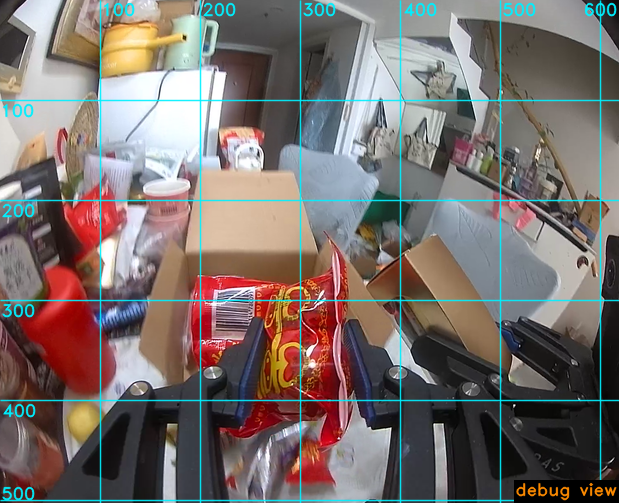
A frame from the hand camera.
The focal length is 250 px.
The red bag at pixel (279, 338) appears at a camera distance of 4.2 inches.
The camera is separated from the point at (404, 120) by 79.7 inches.
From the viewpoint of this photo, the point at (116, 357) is 10.3 inches away.
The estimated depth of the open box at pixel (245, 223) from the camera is 17.6 inches.
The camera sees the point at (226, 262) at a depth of 16.0 inches.
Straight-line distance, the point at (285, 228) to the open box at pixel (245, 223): 2.9 inches.
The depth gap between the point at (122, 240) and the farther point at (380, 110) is 58.6 inches.
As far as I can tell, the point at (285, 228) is 18.3 inches from the camera.
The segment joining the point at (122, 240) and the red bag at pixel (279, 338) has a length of 15.4 inches.
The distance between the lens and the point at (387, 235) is 79.7 inches.
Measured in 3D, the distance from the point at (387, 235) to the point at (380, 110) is 42.4 inches.
